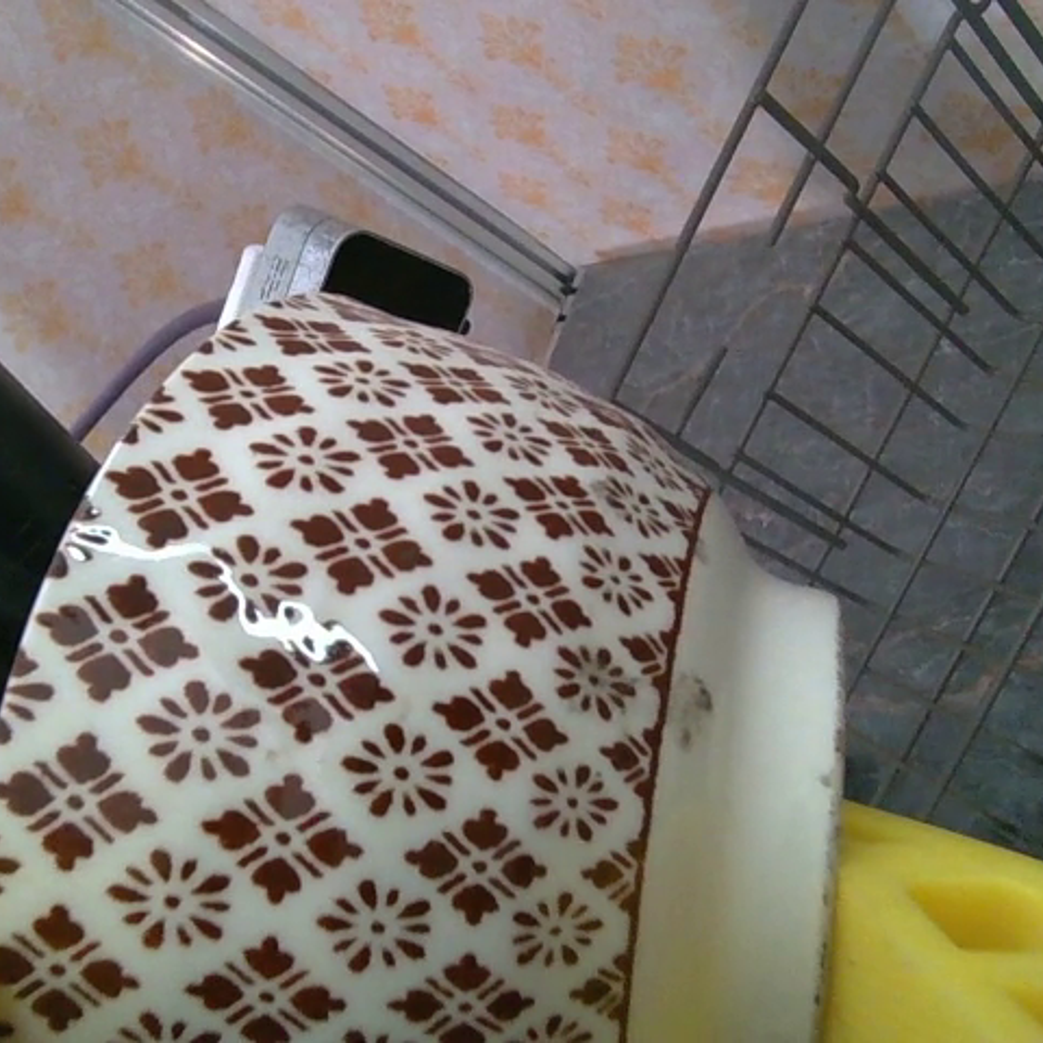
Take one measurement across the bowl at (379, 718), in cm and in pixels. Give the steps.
Physical size ≈ 7.3 cm
Opposite edges: (20, 647), (839, 647)
Size in the image = 839 - 20 = 819 px
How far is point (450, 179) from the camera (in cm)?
77.8
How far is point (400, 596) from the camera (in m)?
0.069
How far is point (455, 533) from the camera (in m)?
0.072
